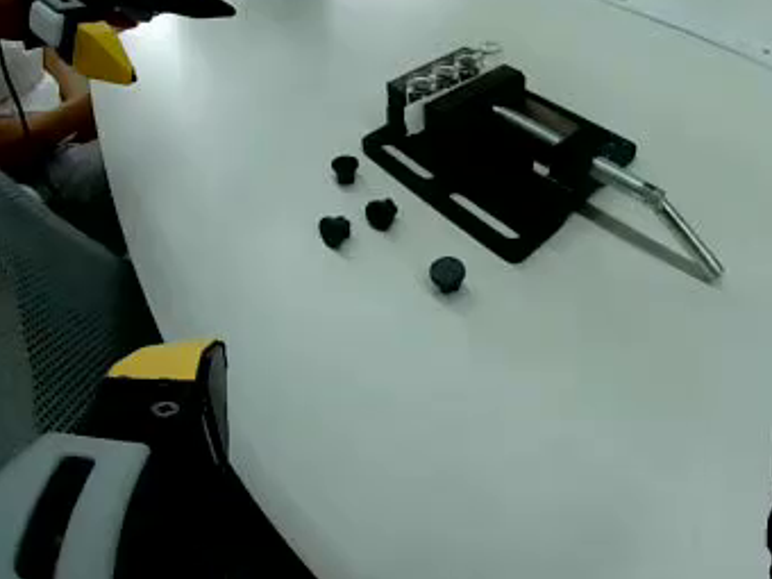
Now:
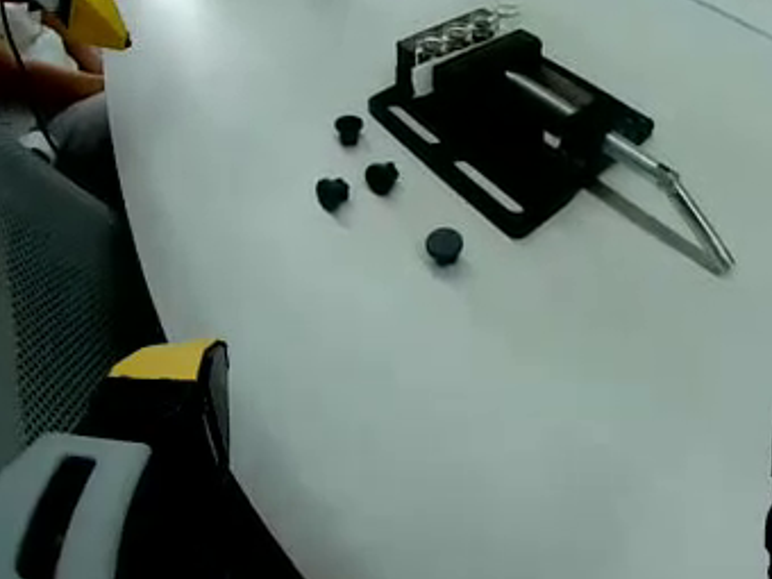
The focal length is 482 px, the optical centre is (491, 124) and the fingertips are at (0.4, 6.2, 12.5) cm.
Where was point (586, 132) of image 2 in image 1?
[574, 159]
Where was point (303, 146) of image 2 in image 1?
[302, 186]
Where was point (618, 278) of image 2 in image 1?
[614, 293]
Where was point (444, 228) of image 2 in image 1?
[447, 257]
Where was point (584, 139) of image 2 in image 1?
[572, 166]
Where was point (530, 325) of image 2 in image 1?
[533, 343]
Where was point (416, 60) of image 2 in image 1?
[407, 99]
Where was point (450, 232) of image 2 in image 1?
[453, 261]
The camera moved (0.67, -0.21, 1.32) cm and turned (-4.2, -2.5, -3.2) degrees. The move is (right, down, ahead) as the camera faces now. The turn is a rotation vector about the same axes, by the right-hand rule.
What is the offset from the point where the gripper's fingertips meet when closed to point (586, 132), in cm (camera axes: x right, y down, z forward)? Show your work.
Same point in image 1: (574, 159)
Lens distortion: small
Corrected for the turn = (574, 159) rotated by (4.2, 2.5, 3.2) degrees = (594, 129)
Parallax in x = 594 - 586 = 8 px, too small to triangulate
Depth by eye: about 26.5 cm
Right of the camera = (x - centre x) * depth / focal length = (586 - 491) * 26.5 / 482 = 5.2 cm
Down from the camera = (y - centre y) * depth / focal length = (132 - 124) * 26.5 / 482 = 0.4 cm
Offset = (right, down, depth) - fingertips = (5.2, 0.4, 26.5) - (0.4, 6.2, 12.5) = (4.8, -5.8, 14.0) cm
Between the fingers? no
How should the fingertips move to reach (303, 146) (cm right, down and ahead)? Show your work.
Same point in image 1: (302, 186)
Lens distortion: too large to triangulate
Depth by eye: about 30.2 cm
Right of the camera: about -12.5 cm
Down from the camera: about 1.5 cm
Offset = (right, down, depth) - fingertips = (-12.5, 1.5, 30.2) - (0.4, 6.2, 12.5) = (-12.9, -4.7, 17.7) cm
Between the fingers? no
